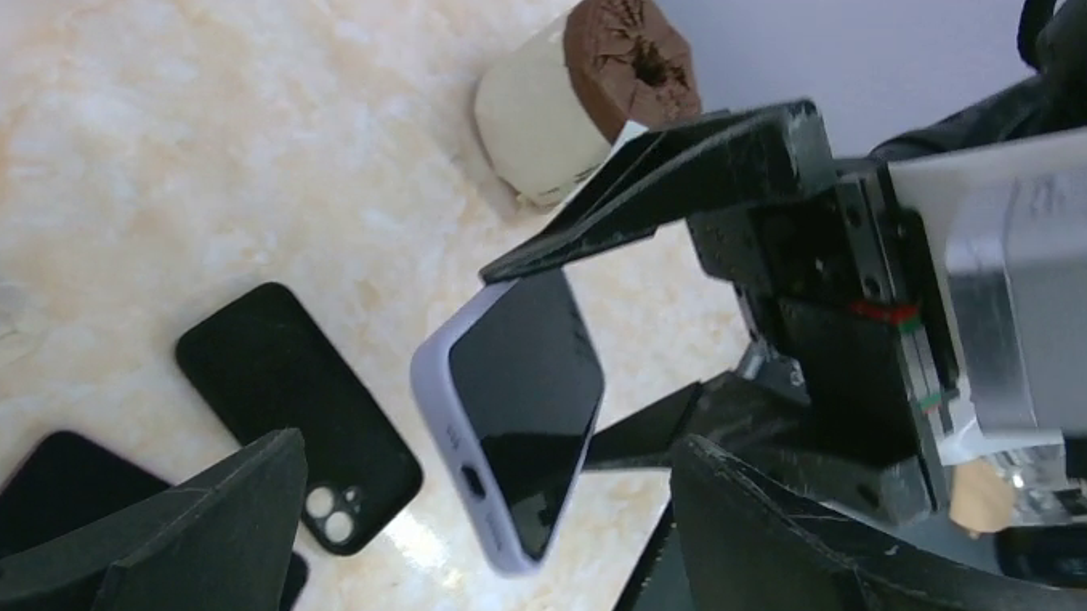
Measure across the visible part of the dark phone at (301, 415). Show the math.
Physical size ~ 15.3 cm
Endpoints: (220, 310), (386, 524)
Size in pixels = sqrt((386 - 220)**2 + (524 - 310)**2) = 271 px
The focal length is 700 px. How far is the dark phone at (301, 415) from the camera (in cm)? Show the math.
Depth = focal length * physical size / size in pixels = 700 * 15.3 / 271 = 39.5 cm
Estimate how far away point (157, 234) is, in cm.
37.3
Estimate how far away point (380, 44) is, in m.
0.48
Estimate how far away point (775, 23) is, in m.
0.66
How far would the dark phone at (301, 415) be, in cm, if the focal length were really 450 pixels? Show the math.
Depth = focal length * physical size / size in pixels = 450 * 15.3 / 271 = 25.4 cm
